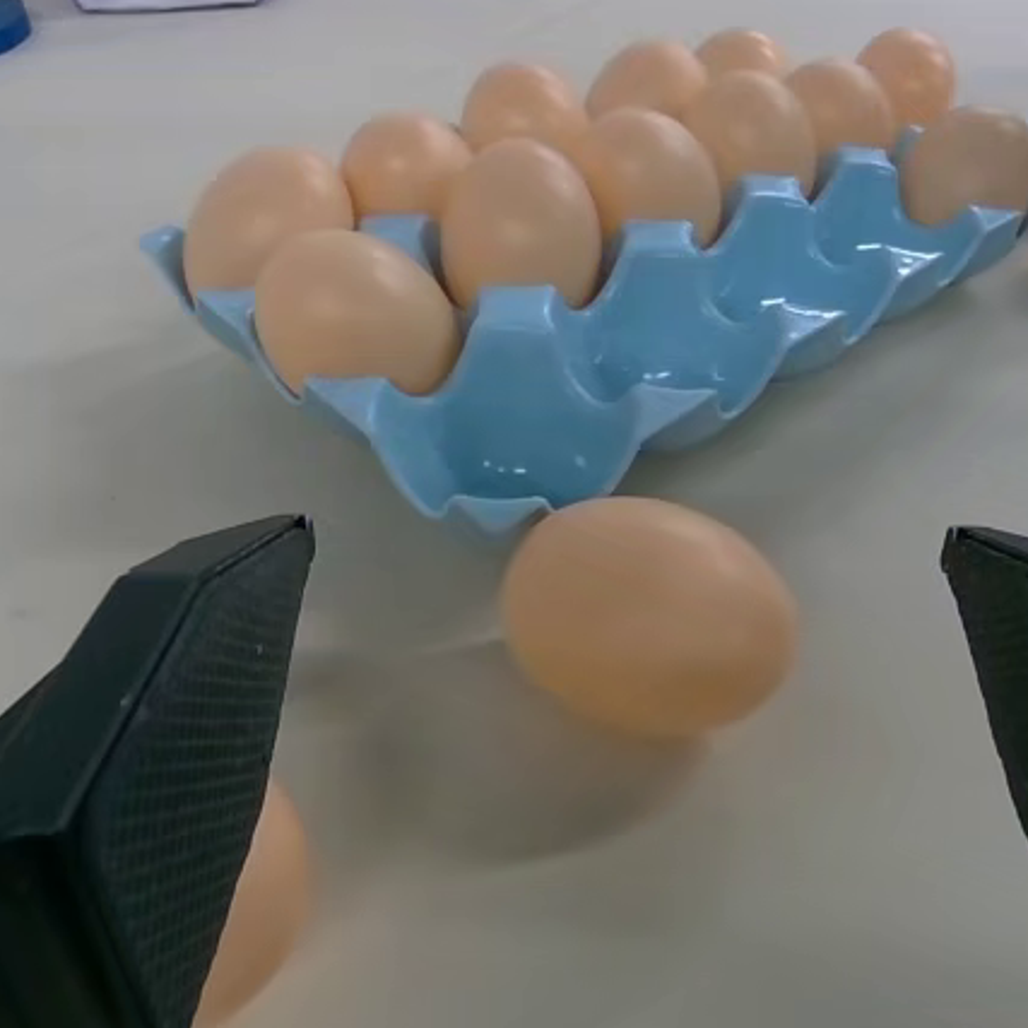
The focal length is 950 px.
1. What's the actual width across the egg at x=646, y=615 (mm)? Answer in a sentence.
The breadth of the egg at x=646, y=615 is about 45 millimetres.
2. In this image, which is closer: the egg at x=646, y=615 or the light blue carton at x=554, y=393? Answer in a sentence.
Of the two, the egg at x=646, y=615 and the light blue carton at x=554, y=393, the one nearest the camera is the egg.
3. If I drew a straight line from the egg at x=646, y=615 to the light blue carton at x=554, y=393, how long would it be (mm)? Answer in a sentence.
The distance of the egg at x=646, y=615 from the light blue carton at x=554, y=393 is about 67 millimetres.
